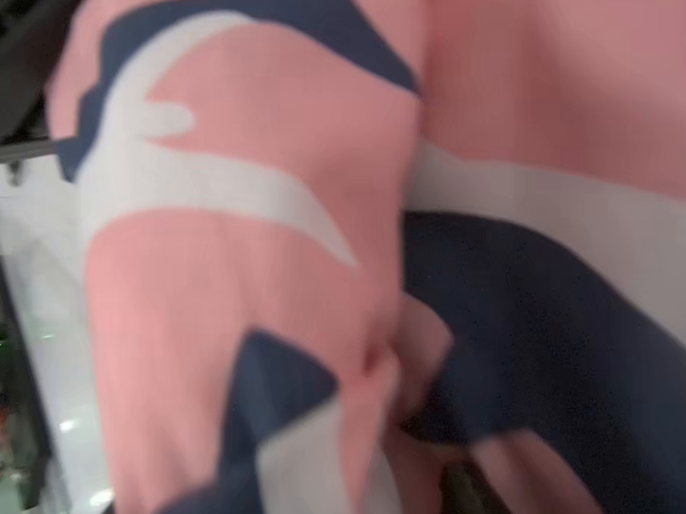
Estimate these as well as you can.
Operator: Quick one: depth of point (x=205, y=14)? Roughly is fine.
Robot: 65 millimeters
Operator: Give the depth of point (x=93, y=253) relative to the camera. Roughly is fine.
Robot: 66 millimeters
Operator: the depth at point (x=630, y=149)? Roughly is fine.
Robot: 74 millimeters
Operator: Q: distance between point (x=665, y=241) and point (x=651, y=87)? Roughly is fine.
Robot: 21 millimeters
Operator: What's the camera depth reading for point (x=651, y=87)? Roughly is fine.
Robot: 70 millimeters
